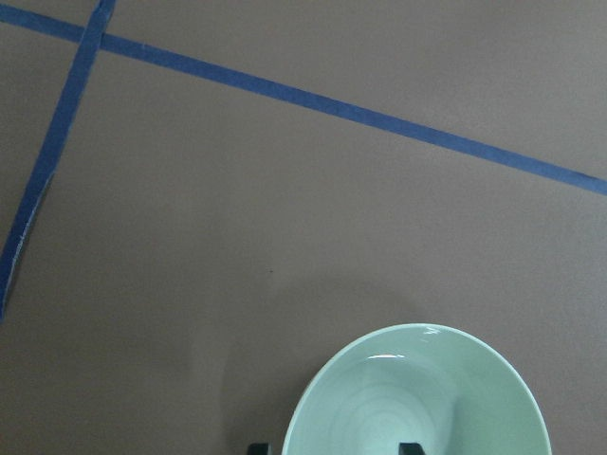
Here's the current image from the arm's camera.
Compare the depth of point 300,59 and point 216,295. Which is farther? point 300,59
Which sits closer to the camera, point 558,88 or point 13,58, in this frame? point 13,58
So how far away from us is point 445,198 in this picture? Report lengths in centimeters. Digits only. 25.7
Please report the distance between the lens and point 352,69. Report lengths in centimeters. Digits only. 26.0
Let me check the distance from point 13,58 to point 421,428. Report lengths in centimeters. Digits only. 28.1
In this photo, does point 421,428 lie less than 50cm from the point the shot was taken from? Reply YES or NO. YES
